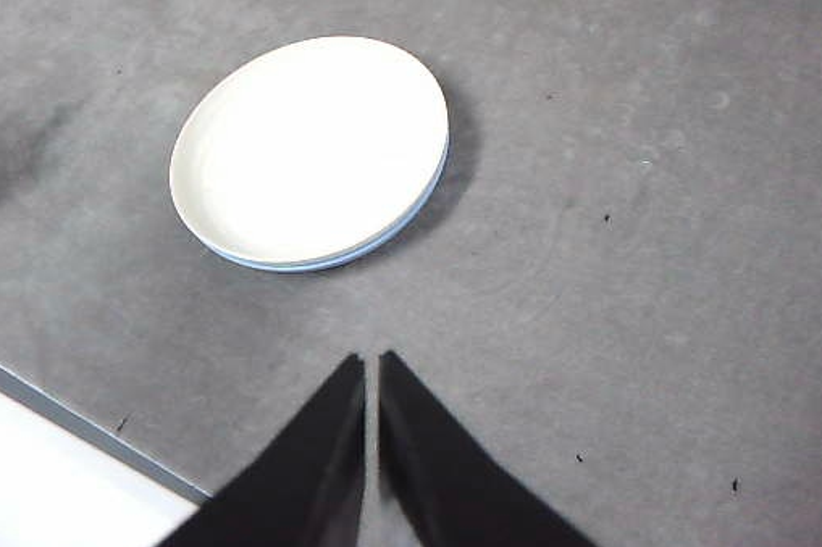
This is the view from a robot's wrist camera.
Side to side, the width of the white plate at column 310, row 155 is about 20 cm.
